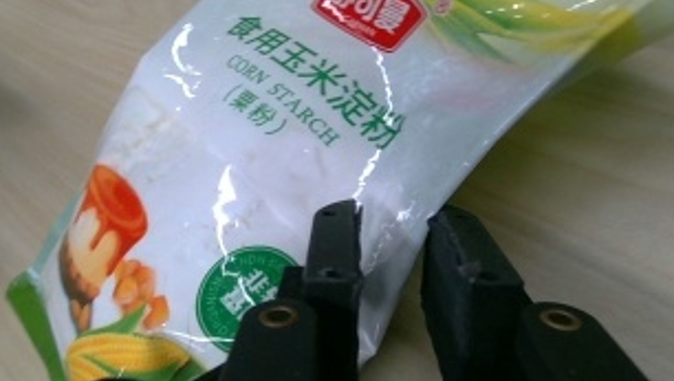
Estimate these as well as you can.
Operator: Is the bag @ 296,128 nearer than 3 inches to the camera or not? (yes/no)
Robot: No.
Operator: Where along the depth axis is point 509,42, counting from the camera? A rough figure will do. Tell me briefly.
Robot: Close to 4 inches.
Operator: When you look at this picture and think about how far things are from the camera, which would you say is nearer, point 100,340 or point 318,86? Answer in a sentence.
Robot: That's point 100,340.
Operator: What's the depth of point 104,249 in this frame? A rough figure will do. Answer in a sentence.
Robot: I'd estimate 4 inches.
Operator: Of the two, point 397,124 and point 593,91, which is closest to the camera? Answer in a sentence.
Robot: Point 397,124 is in front.
Operator: Determine whether point 265,298 is positioned at a distance of less than 5 inches from the camera. (yes/no)
Robot: Yes.
Operator: Estimate the distance that separates point 100,340 and point 318,86. A rough figure will do. Answer in a sentence.
Robot: I get 3 inches.
